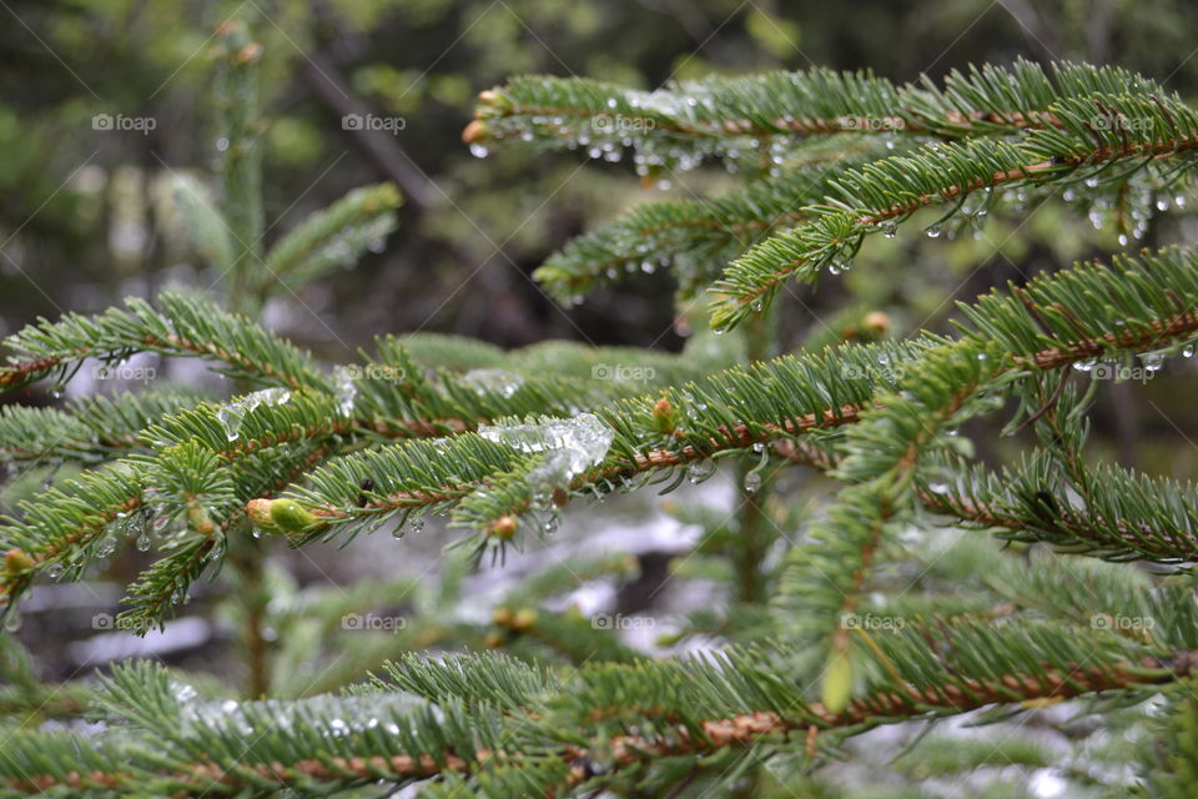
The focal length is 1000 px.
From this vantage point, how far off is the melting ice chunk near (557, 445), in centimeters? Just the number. 25.7
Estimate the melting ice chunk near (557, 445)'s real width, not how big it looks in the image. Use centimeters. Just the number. 1.7
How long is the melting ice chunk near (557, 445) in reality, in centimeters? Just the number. 3.4
